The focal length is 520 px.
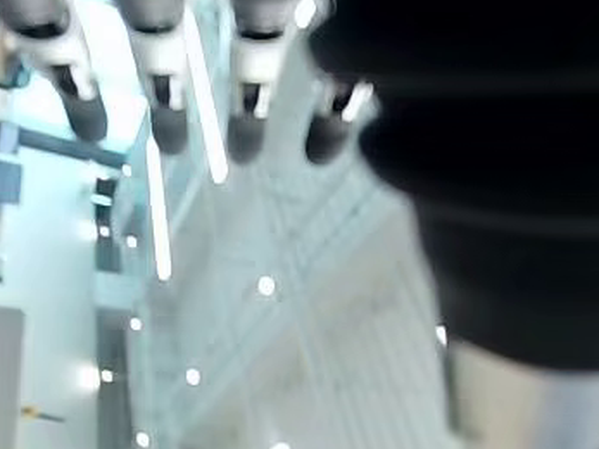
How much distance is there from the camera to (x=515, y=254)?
10.9 cm

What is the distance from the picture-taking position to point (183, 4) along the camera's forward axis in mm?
88

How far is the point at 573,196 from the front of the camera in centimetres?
6.0

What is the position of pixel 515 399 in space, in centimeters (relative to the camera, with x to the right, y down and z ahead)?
(5.3, 4.4, 13.5)

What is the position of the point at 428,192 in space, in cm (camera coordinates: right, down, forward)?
(1.6, -0.4, 7.0)

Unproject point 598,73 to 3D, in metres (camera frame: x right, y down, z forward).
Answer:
(0.026, -0.013, 0.052)

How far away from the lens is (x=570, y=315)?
11.3 cm

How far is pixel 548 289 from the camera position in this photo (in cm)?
11.1

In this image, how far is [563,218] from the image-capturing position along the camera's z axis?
6.3 cm

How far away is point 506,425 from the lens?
0.141 m

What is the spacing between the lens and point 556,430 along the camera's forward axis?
0.454 feet

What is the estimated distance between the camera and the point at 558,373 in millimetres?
130
